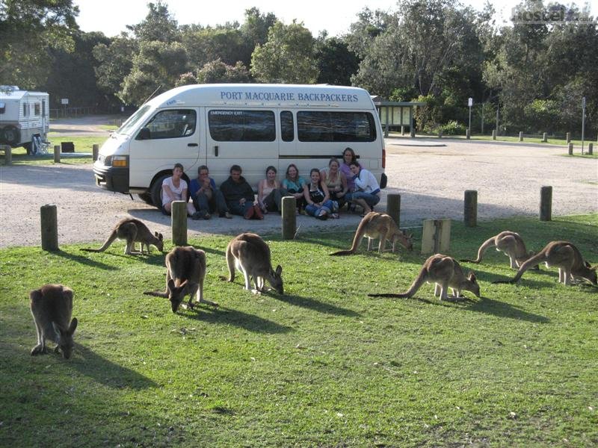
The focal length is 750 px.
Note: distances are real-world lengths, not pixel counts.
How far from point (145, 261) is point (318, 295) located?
3212mm

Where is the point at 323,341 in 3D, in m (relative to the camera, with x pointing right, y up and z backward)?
(0.26, -1.25, -7.98)

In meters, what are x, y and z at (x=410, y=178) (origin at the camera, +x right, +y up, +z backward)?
(3.74, 1.51, -25.14)

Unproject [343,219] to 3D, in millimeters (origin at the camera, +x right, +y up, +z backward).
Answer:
(976, 107, -16469)

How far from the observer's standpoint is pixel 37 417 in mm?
5809

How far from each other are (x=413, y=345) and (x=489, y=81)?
189 ft

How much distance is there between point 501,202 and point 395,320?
1155 cm

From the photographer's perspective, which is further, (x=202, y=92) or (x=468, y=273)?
(x=202, y=92)

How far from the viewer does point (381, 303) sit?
9625mm

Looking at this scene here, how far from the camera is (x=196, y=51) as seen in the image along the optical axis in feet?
232

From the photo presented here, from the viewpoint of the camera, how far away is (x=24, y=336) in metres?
7.84

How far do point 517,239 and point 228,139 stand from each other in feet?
24.6

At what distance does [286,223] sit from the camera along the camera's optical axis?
13.7m

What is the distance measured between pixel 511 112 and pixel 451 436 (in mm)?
57562

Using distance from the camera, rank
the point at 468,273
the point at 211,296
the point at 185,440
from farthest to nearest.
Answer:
the point at 468,273, the point at 211,296, the point at 185,440

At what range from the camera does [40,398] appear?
20.2ft

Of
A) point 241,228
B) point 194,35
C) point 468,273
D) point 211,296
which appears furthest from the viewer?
point 194,35

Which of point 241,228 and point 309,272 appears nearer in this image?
point 309,272

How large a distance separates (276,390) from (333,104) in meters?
12.0

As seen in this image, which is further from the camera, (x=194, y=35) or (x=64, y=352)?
(x=194, y=35)

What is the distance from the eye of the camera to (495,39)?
6444 centimetres

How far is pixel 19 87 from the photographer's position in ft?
128

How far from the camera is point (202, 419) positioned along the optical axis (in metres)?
5.91
